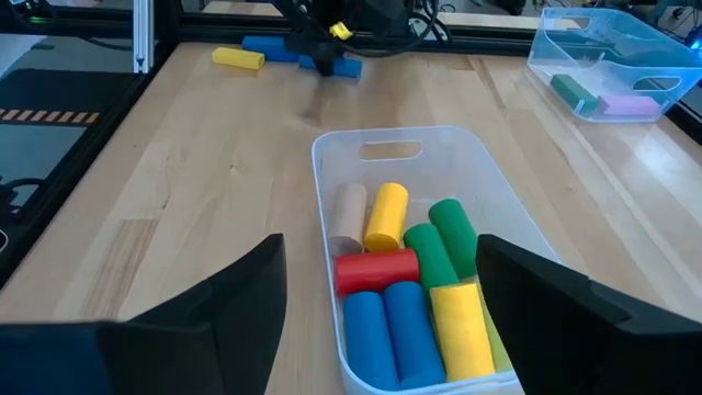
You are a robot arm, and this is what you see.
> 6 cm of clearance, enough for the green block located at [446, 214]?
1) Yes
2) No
1
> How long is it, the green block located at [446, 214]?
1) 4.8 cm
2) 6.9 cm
2
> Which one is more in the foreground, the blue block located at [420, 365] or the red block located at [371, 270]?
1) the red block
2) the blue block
2
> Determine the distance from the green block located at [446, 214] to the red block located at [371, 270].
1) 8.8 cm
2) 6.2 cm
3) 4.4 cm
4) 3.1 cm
1
